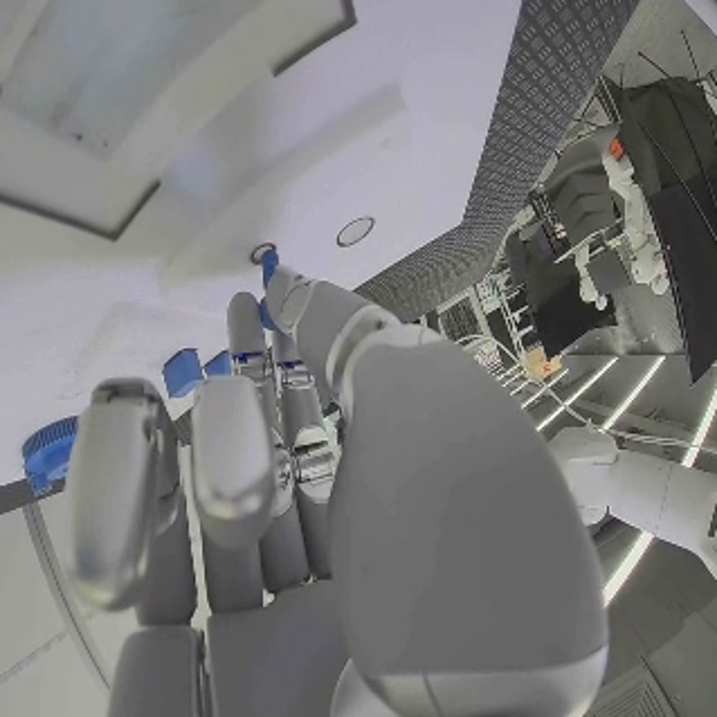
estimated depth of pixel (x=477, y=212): 23.0 centimetres
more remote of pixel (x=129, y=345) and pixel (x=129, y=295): pixel (x=129, y=345)
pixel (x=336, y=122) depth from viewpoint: 8.6 centimetres
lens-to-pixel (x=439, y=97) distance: 9.7 centimetres
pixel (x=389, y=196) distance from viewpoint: 14.3 centimetres
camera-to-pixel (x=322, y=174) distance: 10.5 centimetres
